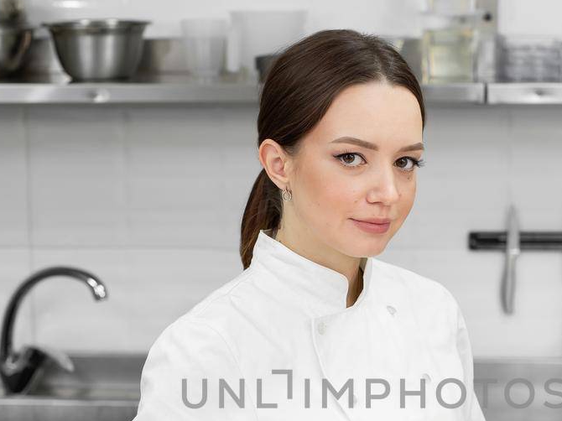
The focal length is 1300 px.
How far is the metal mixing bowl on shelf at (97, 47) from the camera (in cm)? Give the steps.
Edges: (47, 27), (148, 27)
Real size across the view: about 21.6 cm
Apparent size = 148 - 47 = 101 px
Depth = focal length * real size / apparent size = 1300 * 21.6 / 101 = 278.0 cm
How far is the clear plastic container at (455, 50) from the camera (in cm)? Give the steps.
Edges: (451, 18), (451, 84)
Real size across the view: about 14.3 cm
Apparent size = 84 - 18 = 66 px
Depth = focal length * real size / apparent size = 1300 * 14.3 / 66 = 281.7 cm
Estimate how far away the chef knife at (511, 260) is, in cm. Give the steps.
Edges: (515, 206), (506, 315)
Real size across the view: about 25.9 cm
Apparent size = sqrt((515 - 506)^2 + (315 - 206)^2) = 109 px
Depth = focal length * real size / apparent size = 1300 * 25.9 / 109 = 308.9 cm
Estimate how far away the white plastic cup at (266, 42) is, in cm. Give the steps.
Edges: (227, 35), (304, 35)
Real size across the view: about 17.1 cm
Apparent size = 304 - 227 = 77 px
Depth = focal length * real size / apparent size = 1300 * 17.1 / 77 = 288.7 cm
